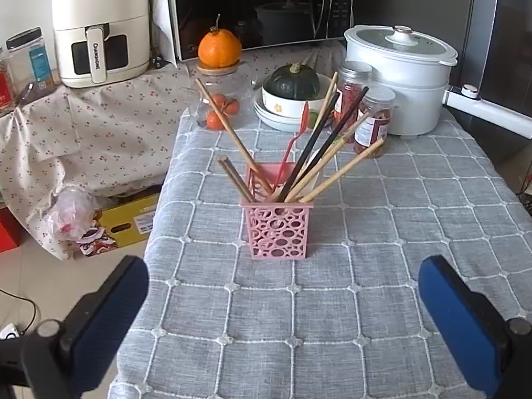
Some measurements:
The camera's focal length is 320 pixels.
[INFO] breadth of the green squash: 10.4 cm
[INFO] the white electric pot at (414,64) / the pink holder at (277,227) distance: 37.0 cm
